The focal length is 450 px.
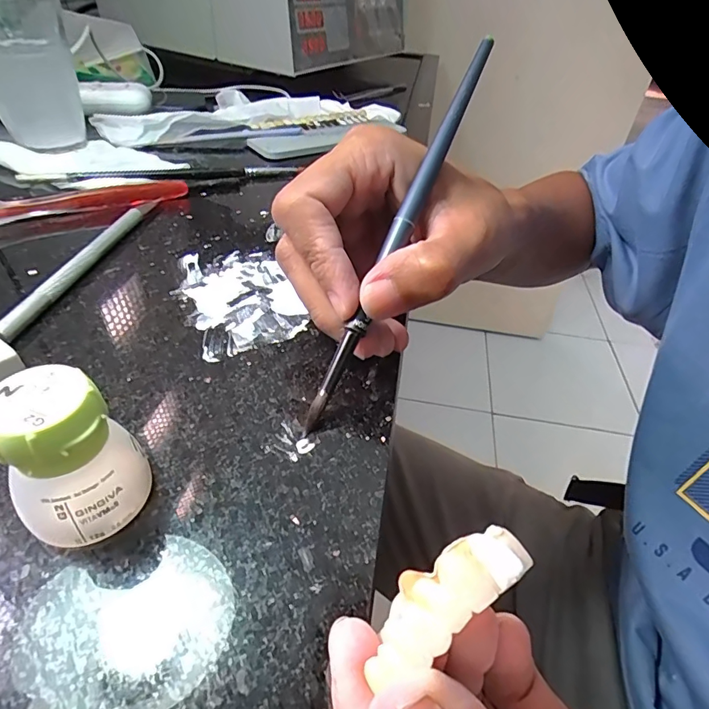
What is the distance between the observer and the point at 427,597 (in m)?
0.091

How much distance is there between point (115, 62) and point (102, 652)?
0.663 m

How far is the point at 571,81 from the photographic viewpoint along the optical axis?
99.6 centimetres

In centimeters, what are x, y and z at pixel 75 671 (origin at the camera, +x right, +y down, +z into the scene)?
(-6.4, 7.3, 10.3)

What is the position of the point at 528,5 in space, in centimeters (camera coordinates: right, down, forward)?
(36.6, -73.4, 94.5)

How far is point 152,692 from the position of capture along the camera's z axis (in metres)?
0.101

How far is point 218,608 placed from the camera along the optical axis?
11.4cm

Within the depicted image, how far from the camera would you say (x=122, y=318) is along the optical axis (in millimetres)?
197

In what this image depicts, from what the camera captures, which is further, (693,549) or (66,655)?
(693,549)

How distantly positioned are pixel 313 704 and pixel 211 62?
0.721 metres

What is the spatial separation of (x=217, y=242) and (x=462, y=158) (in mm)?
898

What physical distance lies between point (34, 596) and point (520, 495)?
41.7 centimetres

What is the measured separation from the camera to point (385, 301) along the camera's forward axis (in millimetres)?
155

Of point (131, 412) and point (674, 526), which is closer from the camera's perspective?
point (131, 412)

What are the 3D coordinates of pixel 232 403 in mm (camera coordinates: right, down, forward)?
(-45, 18, 166)

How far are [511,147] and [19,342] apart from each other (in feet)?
3.587

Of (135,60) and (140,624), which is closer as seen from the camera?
(140,624)

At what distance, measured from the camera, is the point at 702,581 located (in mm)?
251

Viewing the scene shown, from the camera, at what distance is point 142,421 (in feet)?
0.515

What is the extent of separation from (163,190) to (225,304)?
12.5cm

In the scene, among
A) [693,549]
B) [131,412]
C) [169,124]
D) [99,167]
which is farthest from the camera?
[169,124]

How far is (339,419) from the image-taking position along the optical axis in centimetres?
16.4

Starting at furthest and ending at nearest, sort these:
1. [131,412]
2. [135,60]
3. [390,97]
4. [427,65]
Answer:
[427,65]
[390,97]
[135,60]
[131,412]
